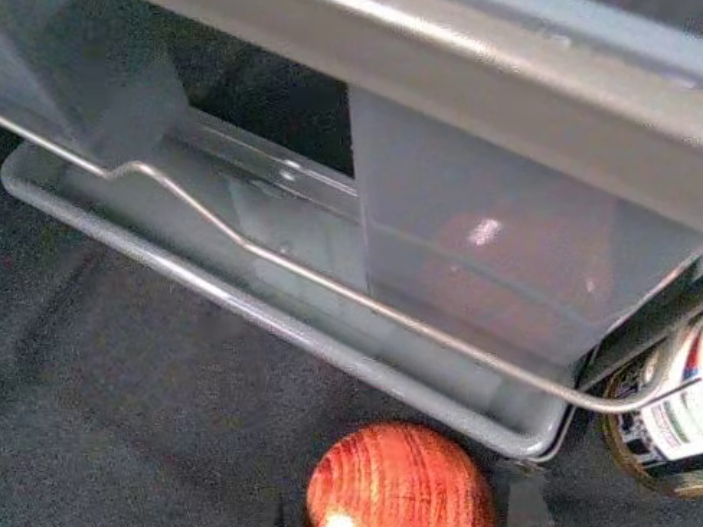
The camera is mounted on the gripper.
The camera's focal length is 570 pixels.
**Ranking the surface at [48, 500] and the surface at [637, 222] by distance from the camera, which comes out farther?**
The surface at [48, 500]

**Ranking the surface at [59, 46] and the surface at [320, 113] by distance from the camera, which comes out farther?**
The surface at [320, 113]

**Ranking the surface at [353, 421] and the surface at [558, 390] by distance from the camera, which comes out farther?**
The surface at [353, 421]

